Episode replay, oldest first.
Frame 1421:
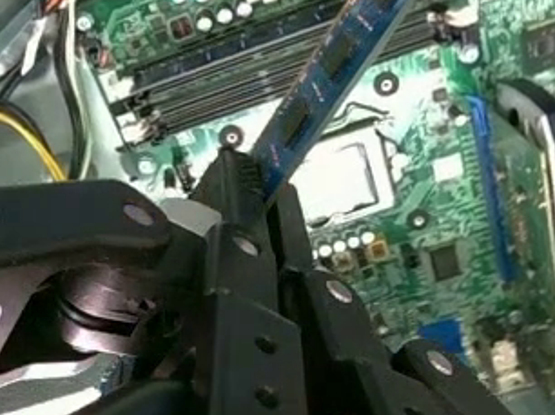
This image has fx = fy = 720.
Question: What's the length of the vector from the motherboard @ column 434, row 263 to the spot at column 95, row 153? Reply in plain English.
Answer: Straight-line distance, the motherboard @ column 434, row 263 to the spot at column 95, row 153: 183 millimetres.

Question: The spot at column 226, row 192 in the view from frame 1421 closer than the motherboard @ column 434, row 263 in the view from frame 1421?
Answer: yes

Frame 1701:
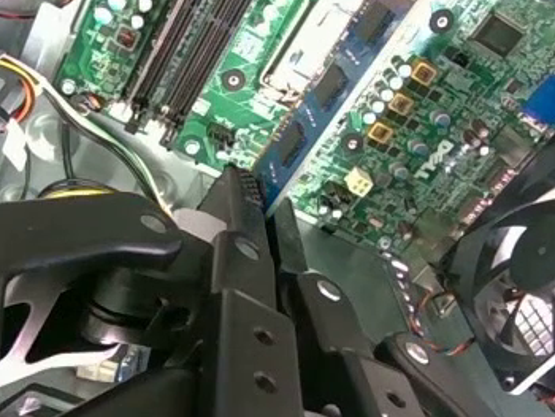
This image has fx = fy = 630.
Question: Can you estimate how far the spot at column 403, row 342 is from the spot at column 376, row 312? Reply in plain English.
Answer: Straight-line distance, the spot at column 376, row 312 to the spot at column 403, row 342: 226 millimetres.

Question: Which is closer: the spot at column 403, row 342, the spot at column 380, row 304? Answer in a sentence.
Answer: Between the spot at column 403, row 342 and the spot at column 380, row 304, the one closer to the camera is the spot at column 403, row 342.

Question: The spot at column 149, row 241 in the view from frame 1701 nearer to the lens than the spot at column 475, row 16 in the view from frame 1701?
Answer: yes

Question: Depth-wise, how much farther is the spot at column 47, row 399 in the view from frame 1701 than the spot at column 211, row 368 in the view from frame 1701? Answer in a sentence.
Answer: The spot at column 47, row 399 in the view from frame 1701 sits deeper in the scene than the spot at column 211, row 368 in the view from frame 1701, by 162 millimetres.

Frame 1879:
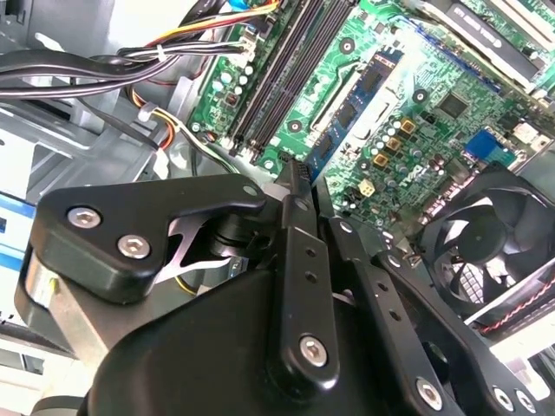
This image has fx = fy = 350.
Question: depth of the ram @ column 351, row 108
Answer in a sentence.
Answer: The estimated depth of the ram @ column 351, row 108 from the camera is 154 millimetres.

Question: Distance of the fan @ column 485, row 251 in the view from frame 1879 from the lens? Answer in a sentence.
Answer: The depth of the fan @ column 485, row 251 in the view from frame 1879 is 235 millimetres.

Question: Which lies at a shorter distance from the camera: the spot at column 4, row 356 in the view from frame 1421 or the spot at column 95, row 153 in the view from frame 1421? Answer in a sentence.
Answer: Weighing the spot at column 4, row 356 in the view from frame 1421 against the spot at column 95, row 153 in the view from frame 1421 for camera distance, the nearer is the spot at column 4, row 356 in the view from frame 1421.

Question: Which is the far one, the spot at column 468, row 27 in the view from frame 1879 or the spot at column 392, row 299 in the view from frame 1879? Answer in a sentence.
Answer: Between the spot at column 468, row 27 in the view from frame 1879 and the spot at column 392, row 299 in the view from frame 1879, the object deeper in the scene is the spot at column 468, row 27 in the view from frame 1879.

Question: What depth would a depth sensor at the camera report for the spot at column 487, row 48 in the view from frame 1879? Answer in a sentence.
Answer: The spot at column 487, row 48 in the view from frame 1879 appears at a camera distance of 194 millimetres.

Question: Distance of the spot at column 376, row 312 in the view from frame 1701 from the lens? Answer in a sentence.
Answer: From the lens, the spot at column 376, row 312 in the view from frame 1701 is about 348 millimetres away.

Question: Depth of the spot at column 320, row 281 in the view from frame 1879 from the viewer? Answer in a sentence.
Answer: In camera coordinates, the spot at column 320, row 281 in the view from frame 1879 has a depth of 86 millimetres.

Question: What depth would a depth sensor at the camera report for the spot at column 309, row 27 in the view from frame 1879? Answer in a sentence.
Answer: The photo places the spot at column 309, row 27 in the view from frame 1879 at a depth of 250 millimetres.

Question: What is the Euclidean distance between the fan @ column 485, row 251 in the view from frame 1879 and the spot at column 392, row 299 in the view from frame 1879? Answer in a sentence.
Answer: Going straight from the fan @ column 485, row 251 in the view from frame 1879 to the spot at column 392, row 299 in the view from frame 1879 covers 182 millimetres.

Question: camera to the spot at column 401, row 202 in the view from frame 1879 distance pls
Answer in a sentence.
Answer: The photo places the spot at column 401, row 202 in the view from frame 1879 at a depth of 342 millimetres.

